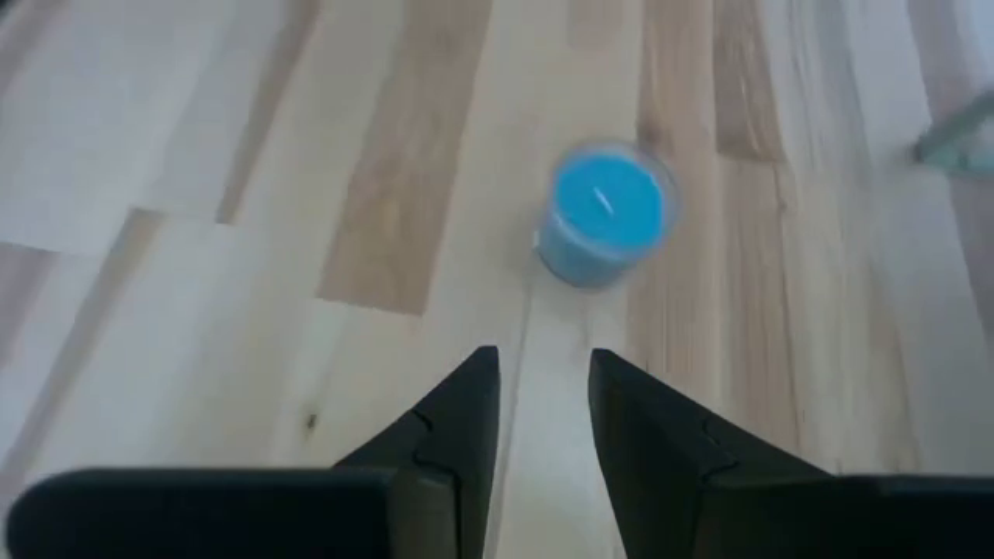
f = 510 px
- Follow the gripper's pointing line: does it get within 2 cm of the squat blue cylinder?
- no
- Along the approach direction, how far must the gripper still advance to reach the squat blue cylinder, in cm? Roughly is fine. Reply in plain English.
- The remaining forward travel before the fingers are even with the squat blue cylinder is 10 cm.
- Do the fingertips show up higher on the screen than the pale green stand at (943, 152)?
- No.
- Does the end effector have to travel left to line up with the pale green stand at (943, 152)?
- no
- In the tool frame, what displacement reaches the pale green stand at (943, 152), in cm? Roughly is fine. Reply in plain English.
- In gripper coordinates, the offset from the fingertips to the pale green stand at (943, 152) is 23 cm right, 3 cm up and 18 cm forward.
